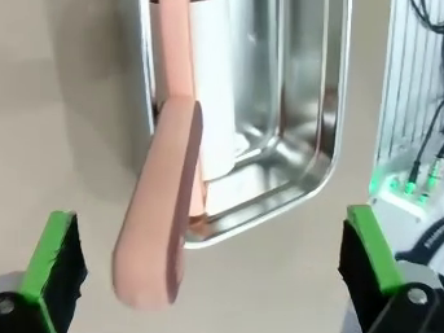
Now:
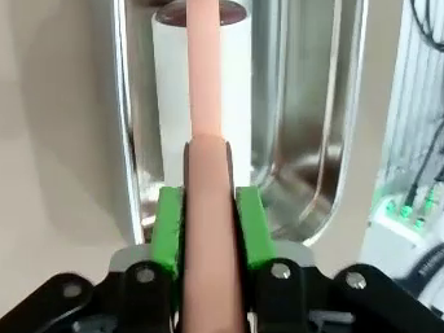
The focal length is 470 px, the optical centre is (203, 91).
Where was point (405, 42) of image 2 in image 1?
[402, 24]
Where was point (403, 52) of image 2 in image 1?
[399, 33]
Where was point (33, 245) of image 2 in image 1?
[64, 202]
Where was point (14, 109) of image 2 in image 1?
[50, 76]
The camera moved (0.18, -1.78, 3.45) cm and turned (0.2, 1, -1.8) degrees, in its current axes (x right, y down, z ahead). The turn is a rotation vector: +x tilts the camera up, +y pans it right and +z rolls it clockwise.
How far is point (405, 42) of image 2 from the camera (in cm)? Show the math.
In image 1: (402, 24)
Lens distortion: too large to triangulate
Estimated depth ~ 58.8 cm
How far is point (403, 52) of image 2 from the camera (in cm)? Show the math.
In image 1: (399, 33)
Lens distortion: too large to triangulate
Estimated depth ~ 59.4 cm
